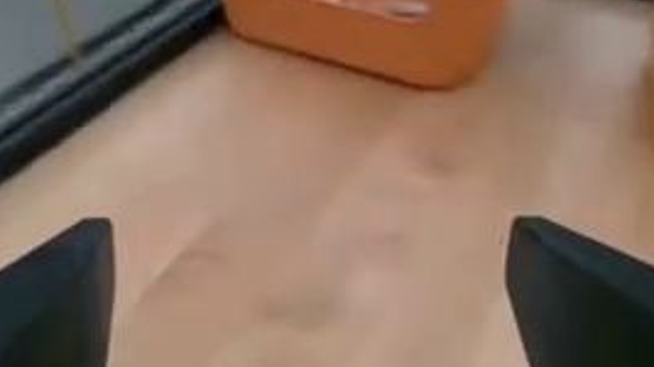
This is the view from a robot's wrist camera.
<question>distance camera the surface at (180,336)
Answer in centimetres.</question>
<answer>About 34.8 cm.</answer>
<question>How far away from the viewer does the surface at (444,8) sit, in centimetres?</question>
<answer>About 48.0 cm.</answer>
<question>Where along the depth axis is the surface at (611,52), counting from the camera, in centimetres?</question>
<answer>About 59.0 cm.</answer>
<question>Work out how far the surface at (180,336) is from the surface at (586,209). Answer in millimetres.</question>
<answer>About 223 mm.</answer>
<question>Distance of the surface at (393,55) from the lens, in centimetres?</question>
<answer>About 51.0 cm.</answer>
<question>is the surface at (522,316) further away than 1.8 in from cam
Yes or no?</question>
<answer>Yes.</answer>
